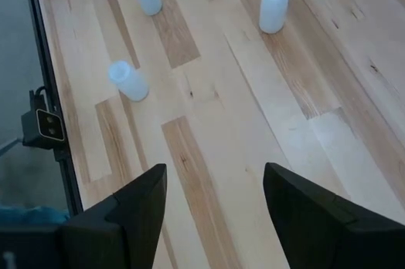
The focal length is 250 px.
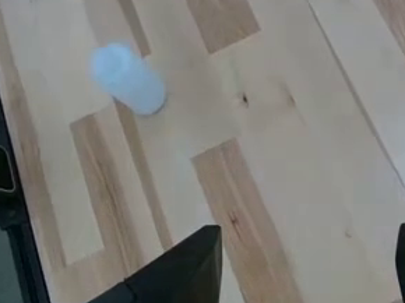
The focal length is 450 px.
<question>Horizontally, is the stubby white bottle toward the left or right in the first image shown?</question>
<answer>right</answer>
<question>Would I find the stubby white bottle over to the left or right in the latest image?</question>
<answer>left</answer>
